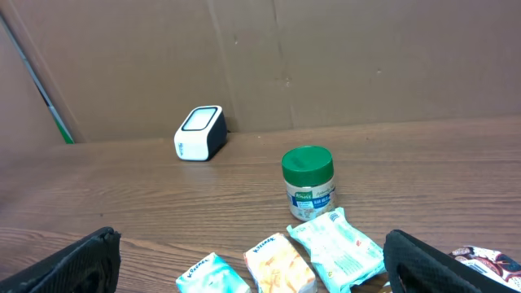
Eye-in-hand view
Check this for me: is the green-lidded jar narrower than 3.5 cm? No.
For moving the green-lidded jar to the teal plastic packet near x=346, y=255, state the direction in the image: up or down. Down.
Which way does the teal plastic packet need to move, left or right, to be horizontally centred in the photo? Left.
